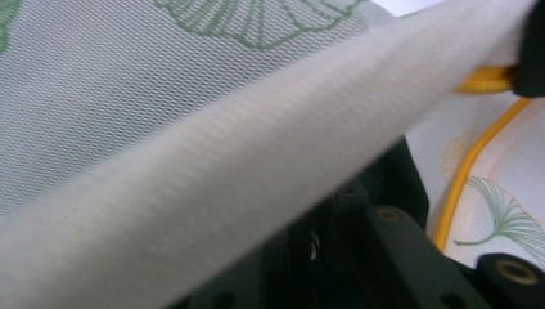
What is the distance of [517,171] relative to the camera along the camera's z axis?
6.61 inches

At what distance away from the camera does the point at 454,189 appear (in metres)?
0.15

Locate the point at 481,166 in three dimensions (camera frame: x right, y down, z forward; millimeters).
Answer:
(126, 8, 165)

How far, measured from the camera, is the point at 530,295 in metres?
0.05

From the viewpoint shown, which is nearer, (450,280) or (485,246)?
(450,280)

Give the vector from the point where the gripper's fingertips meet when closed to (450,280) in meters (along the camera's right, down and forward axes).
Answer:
(0.024, 0.017, -0.060)

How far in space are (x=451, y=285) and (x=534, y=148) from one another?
195 mm

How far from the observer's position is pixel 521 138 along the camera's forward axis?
7.35 inches

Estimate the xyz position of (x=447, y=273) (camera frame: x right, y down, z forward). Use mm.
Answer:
(35, 24, 54)

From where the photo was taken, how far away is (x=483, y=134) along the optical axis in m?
0.18

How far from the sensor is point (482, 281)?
2.27 inches

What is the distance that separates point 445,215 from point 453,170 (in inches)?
1.32

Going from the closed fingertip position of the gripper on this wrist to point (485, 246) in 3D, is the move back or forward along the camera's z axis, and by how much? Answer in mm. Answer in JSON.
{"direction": "forward", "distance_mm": 22}

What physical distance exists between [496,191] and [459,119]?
5.5 centimetres

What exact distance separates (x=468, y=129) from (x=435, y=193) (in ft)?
0.22

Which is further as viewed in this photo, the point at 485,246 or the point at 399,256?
the point at 485,246

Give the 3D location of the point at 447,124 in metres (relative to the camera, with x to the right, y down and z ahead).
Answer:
(0.117, -0.020, 0.183)

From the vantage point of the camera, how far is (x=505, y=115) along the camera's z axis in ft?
0.65

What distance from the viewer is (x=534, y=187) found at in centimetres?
16.3

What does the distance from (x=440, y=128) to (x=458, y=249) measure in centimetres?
8.1

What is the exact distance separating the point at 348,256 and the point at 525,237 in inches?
4.98

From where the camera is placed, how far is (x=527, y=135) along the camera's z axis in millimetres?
190

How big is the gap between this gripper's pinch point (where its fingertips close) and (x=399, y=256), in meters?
0.06
